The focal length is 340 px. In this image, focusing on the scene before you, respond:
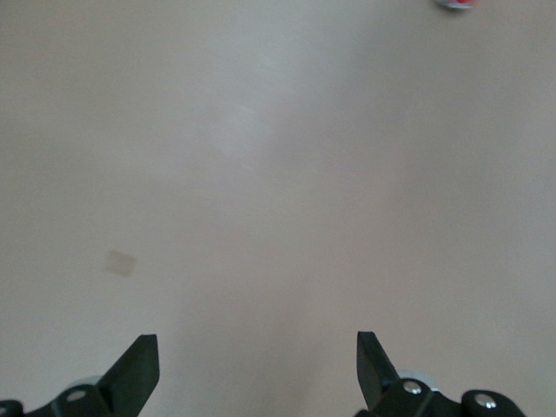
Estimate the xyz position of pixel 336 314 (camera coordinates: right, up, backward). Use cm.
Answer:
(6.8, -12.4, -40.7)

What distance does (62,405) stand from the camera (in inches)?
3.92

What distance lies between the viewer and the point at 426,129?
43.1cm

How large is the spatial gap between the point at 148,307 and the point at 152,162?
163mm

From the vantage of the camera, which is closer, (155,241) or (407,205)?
(155,241)

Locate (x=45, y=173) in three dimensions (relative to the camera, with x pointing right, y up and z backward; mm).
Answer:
(-256, 43, -364)

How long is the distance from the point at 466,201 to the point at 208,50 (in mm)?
374

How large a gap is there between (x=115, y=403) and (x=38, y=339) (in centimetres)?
32.6

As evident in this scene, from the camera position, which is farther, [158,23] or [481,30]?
[481,30]

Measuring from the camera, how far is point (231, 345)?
0.388 m

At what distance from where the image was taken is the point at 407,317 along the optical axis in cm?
42.1

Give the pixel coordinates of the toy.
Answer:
[457, 4]

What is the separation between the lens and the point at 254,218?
1.297 ft

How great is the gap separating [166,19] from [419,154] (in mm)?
346

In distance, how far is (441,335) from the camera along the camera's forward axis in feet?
1.400

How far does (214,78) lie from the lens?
0.393m

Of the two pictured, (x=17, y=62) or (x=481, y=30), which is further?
(x=481, y=30)

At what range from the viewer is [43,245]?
361 millimetres
